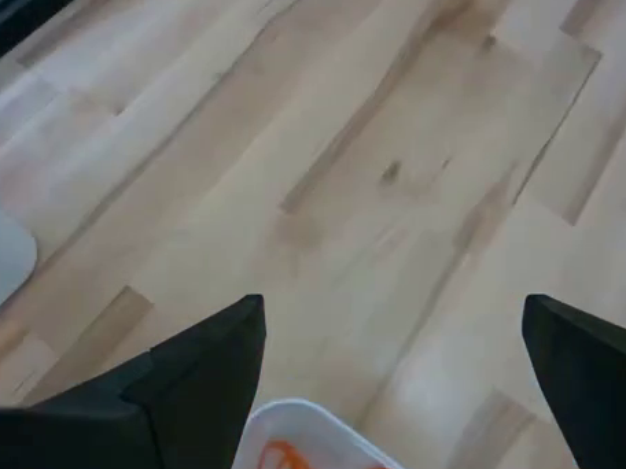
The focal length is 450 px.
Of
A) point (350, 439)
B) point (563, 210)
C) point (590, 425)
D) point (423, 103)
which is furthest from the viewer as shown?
point (423, 103)

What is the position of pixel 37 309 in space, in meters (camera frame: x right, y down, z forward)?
(-0.164, 0.045, 0.282)

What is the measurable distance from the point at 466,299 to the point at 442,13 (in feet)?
0.781

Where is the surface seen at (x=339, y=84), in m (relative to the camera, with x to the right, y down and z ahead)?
(0.021, -0.113, 0.333)

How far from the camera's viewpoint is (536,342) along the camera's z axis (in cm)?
9.6

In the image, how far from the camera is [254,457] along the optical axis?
0.824ft

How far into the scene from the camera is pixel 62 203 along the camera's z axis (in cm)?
30.4

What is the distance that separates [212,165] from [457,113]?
0.601ft

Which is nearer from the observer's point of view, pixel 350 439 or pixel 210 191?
pixel 350 439

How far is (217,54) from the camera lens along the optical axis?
34.1 centimetres

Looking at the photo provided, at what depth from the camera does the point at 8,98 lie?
32.9cm

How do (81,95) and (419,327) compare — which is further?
(81,95)

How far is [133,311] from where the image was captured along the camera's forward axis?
0.281 m

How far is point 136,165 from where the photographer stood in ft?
1.024

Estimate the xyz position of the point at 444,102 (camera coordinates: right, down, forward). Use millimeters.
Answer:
(100, -101, 329)

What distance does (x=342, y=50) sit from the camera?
1.128ft

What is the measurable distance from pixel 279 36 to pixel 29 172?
199 millimetres

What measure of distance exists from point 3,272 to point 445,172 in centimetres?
28.0

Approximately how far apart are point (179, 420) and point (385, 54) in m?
0.331

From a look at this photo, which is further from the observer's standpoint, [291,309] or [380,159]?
[380,159]

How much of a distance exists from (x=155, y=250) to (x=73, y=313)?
0.059 meters

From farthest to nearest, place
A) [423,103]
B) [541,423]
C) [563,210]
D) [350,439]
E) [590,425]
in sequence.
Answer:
[423,103], [563,210], [541,423], [350,439], [590,425]

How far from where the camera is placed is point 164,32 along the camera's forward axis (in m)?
0.348
